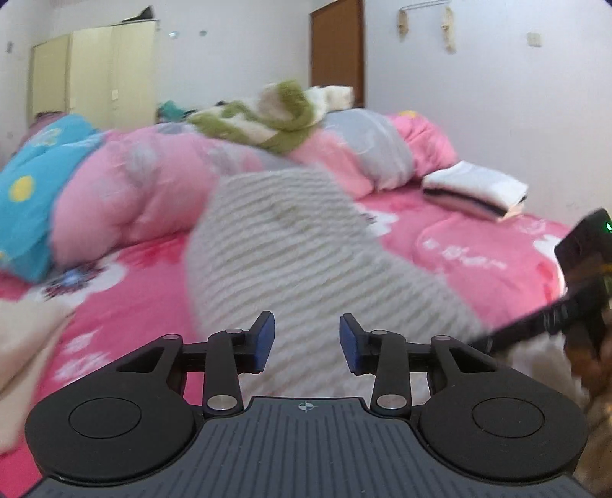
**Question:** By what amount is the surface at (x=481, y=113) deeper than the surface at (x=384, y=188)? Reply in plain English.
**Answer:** From the camera, the surface at (x=481, y=113) is more distant than the surface at (x=384, y=188) by 48 cm.

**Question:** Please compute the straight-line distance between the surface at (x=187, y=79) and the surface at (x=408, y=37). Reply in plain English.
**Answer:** Between the surface at (x=187, y=79) and the surface at (x=408, y=37), the distance is 183 cm.

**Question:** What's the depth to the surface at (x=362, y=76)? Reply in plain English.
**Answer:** The surface at (x=362, y=76) has a depth from the camera of 204 cm.

